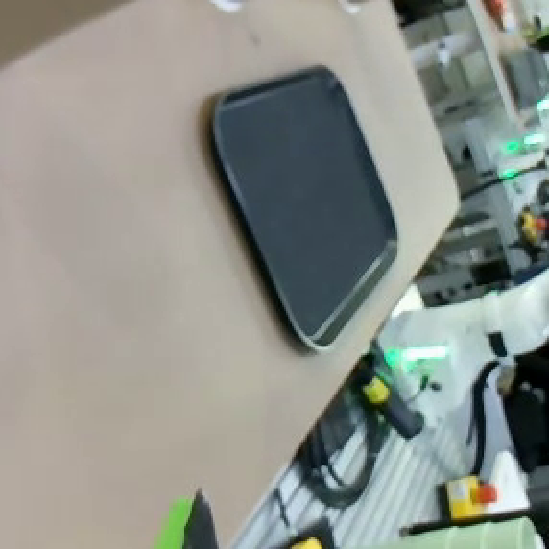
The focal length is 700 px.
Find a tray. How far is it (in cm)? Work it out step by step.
Pixel: (306, 200)
Edges: (262, 83), (355, 312)
Size in the image = √((355 - 262)² + (312 - 83)²) = 247 px
Actual size ≈ 26.1 cm
Depth = focal length × actual size / size in the image = 700 × 26.1 / 247 = 74.0 cm
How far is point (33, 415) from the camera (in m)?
0.36
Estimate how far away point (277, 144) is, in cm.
70.4
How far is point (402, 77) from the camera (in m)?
1.18
